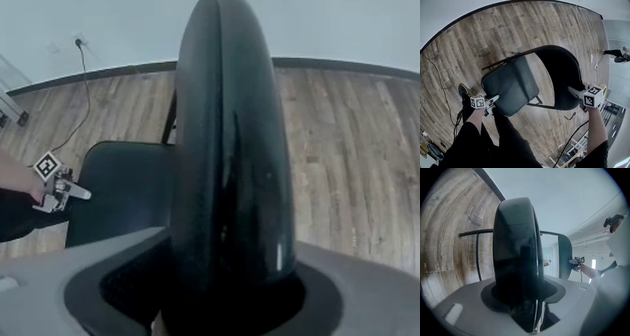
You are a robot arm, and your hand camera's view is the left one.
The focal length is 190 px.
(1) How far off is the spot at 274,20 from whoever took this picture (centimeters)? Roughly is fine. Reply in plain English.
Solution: Around 72cm.
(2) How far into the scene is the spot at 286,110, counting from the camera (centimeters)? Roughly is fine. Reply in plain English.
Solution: Around 94cm.
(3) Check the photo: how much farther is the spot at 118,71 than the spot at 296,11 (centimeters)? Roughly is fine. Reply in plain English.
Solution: Approximately 43cm.
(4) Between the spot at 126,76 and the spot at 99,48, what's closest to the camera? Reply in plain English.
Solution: That's the spot at 99,48.
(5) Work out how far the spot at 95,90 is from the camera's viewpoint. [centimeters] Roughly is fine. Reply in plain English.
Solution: Its depth is about 110cm.
